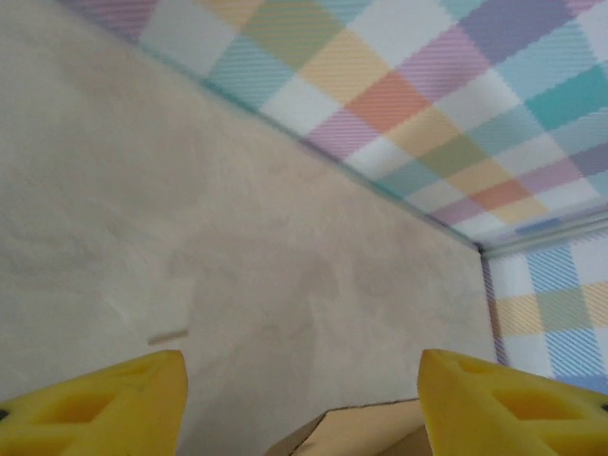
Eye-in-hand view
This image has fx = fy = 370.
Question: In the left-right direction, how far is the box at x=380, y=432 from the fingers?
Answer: Right 0.05 m

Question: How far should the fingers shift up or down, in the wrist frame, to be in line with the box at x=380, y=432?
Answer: Down 0.15 m

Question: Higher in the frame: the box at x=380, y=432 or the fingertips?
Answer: The fingertips

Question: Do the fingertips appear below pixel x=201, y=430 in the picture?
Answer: No

